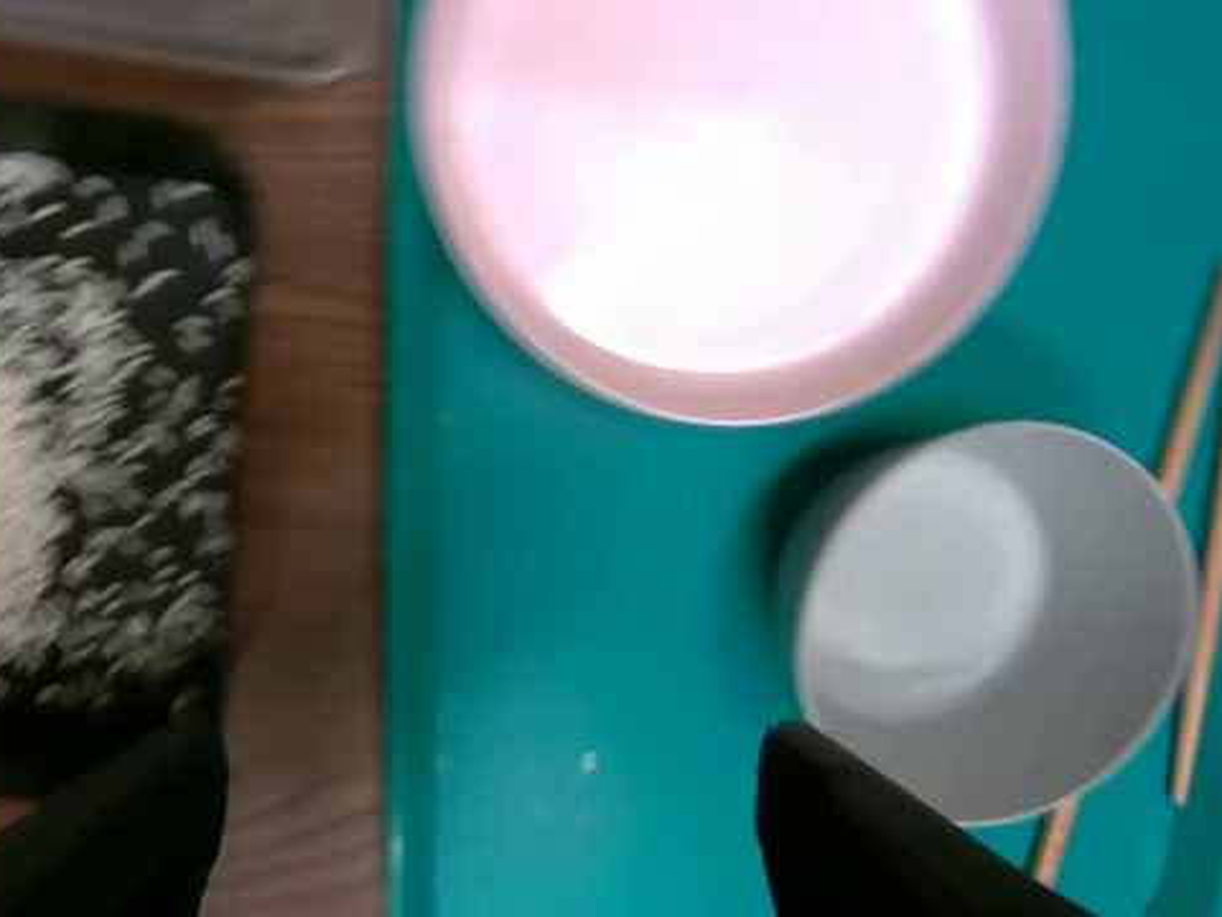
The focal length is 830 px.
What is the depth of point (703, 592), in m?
0.276
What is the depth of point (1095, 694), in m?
0.260
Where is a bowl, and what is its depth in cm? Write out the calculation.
Pixel: (989, 607)
Edges: (942, 439), (1048, 806)
Span in the image = sqrt((1048 - 942)^2 + (806 - 439)^2) = 382 px
Actual span: about 11.8 cm
Distance from the camera = focal length * actual span / span in the image = 830 * 11.8 / 382 = 25.6 cm
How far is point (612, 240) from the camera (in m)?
0.251
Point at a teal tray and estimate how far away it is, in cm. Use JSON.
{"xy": [586, 653], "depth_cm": 27.5}
